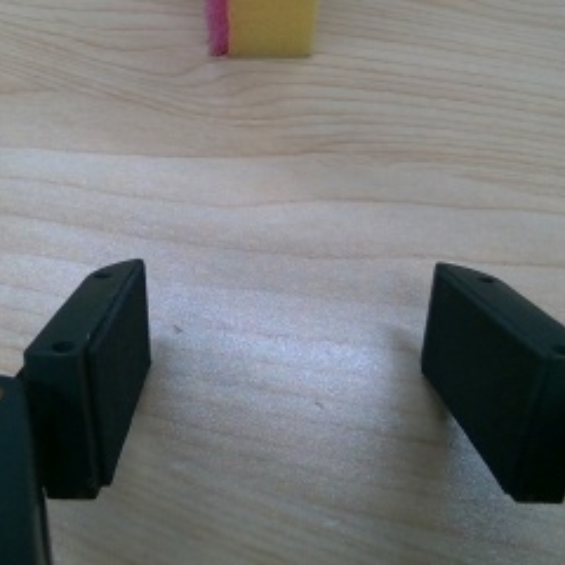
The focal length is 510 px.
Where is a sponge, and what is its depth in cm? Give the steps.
Pixel: (260, 29)
Edges: (210, 28), (314, 28)
Size in pixels = 314 - 210 = 104 px
Physical size ≈ 3.0 cm
Distance from the camera = focal length × physical size / size in pixels = 510 × 3.0 / 104 = 14.7 cm
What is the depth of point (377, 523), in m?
0.09
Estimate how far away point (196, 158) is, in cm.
13.4
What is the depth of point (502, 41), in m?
0.16
